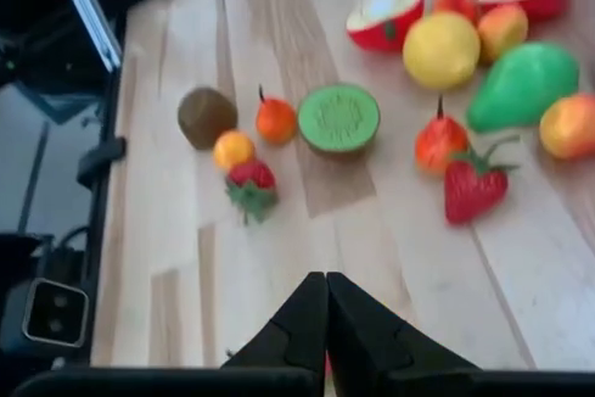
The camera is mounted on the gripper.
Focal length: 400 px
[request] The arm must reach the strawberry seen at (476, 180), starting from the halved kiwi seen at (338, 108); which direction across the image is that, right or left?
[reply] right
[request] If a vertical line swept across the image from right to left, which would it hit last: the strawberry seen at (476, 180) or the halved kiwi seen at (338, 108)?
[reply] the halved kiwi
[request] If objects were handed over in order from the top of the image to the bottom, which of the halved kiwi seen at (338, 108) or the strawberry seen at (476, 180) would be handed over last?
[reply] the strawberry
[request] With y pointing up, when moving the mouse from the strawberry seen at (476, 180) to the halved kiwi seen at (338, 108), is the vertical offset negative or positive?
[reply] positive
